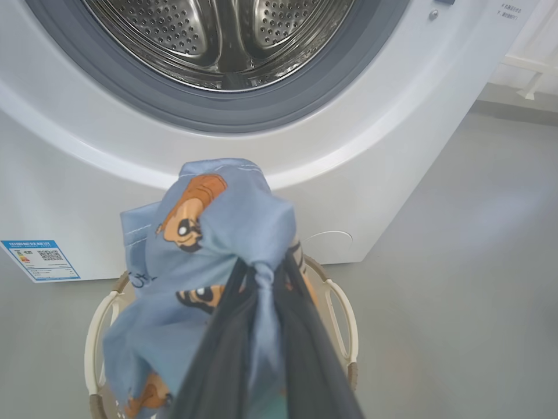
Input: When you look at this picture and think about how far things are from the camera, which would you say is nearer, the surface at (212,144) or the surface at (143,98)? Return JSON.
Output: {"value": "surface at (143,98)"}
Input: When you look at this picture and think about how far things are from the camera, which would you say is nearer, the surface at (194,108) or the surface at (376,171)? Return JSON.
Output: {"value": "surface at (194,108)"}
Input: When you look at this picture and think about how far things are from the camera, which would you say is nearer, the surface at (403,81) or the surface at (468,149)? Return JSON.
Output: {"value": "surface at (403,81)"}
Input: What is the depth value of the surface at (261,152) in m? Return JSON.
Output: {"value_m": 0.347}
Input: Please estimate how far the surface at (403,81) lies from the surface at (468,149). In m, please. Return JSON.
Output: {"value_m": 0.940}
